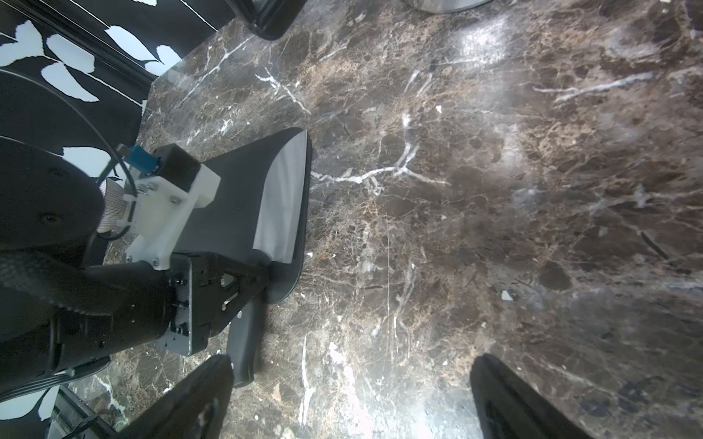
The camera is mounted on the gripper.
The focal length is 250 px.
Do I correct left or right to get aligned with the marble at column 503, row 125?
My answer: right.
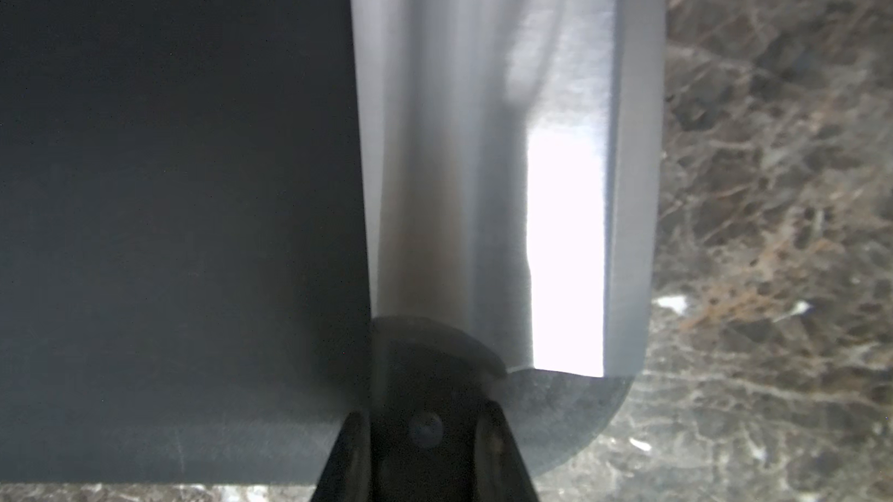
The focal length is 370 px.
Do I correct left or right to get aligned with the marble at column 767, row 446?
My answer: right.
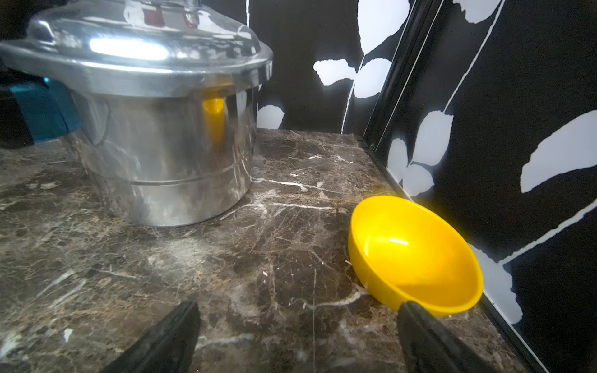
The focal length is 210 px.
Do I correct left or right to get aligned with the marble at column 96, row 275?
My answer: left.
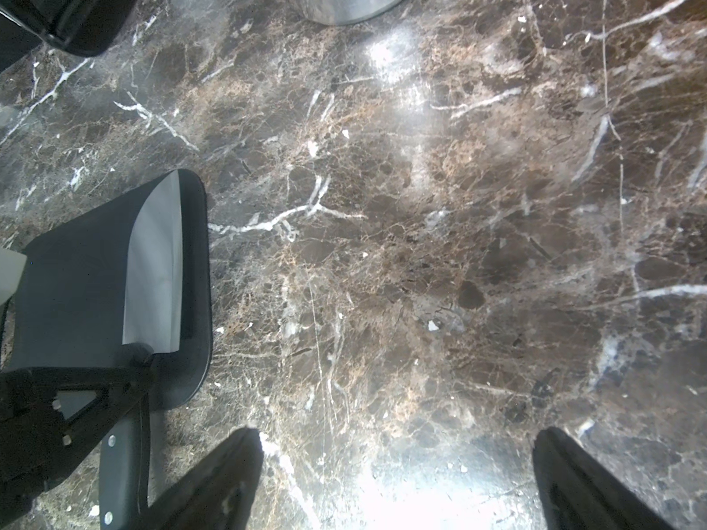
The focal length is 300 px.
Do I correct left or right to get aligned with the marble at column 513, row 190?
My answer: right.
